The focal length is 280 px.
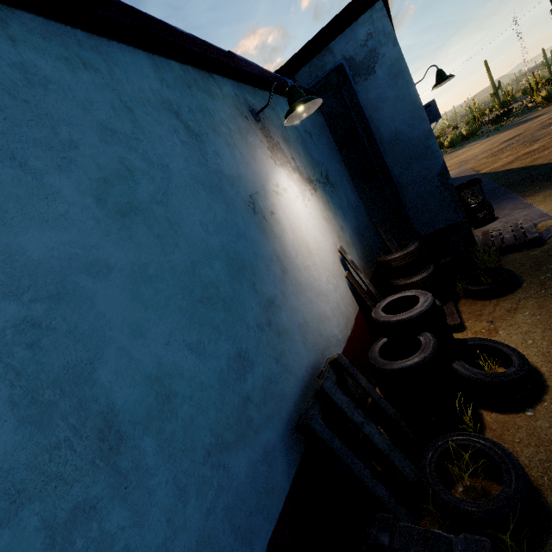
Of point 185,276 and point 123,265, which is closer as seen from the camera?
point 123,265

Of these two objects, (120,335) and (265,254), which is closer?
(120,335)

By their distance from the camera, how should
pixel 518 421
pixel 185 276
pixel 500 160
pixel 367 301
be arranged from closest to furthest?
pixel 185 276 → pixel 518 421 → pixel 367 301 → pixel 500 160

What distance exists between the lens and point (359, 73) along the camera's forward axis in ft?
16.6

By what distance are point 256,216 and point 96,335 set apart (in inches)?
66.1

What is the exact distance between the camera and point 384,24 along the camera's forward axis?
465 centimetres

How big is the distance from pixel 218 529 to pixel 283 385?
3.00 feet

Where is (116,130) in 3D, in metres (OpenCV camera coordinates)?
(-0.96, -0.87, 1.66)

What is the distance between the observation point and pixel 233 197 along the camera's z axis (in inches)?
93.4

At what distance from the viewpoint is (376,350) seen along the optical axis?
9.59 feet

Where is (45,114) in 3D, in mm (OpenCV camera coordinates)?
(-1145, -802, 1369)

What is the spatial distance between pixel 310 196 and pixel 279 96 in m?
1.62

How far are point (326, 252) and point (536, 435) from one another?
8.30 ft

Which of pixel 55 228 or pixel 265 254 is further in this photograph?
pixel 265 254

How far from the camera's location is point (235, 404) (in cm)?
172

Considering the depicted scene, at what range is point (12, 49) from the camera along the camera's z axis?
1.34 meters

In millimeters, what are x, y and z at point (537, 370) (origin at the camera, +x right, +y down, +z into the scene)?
(2506, 904, 2643)

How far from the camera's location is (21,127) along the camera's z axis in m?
1.27

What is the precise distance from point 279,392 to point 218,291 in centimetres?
88

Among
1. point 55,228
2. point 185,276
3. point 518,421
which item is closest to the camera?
point 55,228

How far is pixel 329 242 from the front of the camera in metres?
3.77

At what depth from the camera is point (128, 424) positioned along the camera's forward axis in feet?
4.05

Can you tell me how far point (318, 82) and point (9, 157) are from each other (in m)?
5.69
